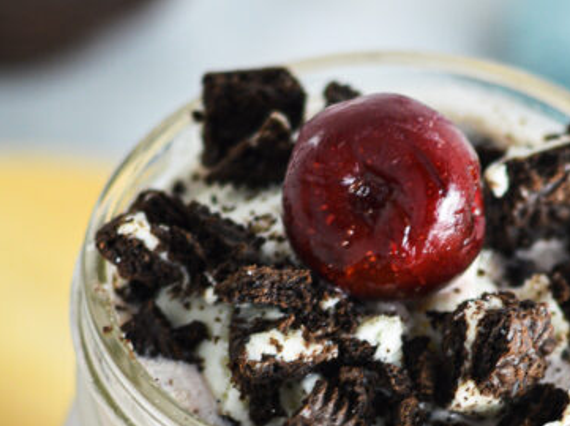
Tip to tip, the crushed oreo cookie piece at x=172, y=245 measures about 19 mm.
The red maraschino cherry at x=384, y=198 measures 22 mm across.
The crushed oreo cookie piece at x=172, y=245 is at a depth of 334 mm.
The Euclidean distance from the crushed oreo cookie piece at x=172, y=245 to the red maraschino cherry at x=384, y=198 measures 31 mm.
